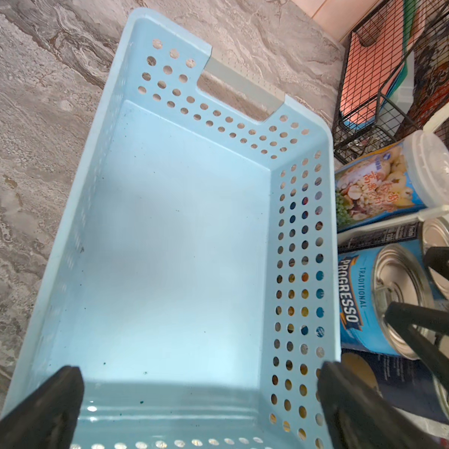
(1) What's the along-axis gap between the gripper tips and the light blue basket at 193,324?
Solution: 105 millimetres along the approach axis.
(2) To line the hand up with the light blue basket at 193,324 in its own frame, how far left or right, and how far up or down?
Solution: Go 7 millimetres to the left and 88 millimetres down.
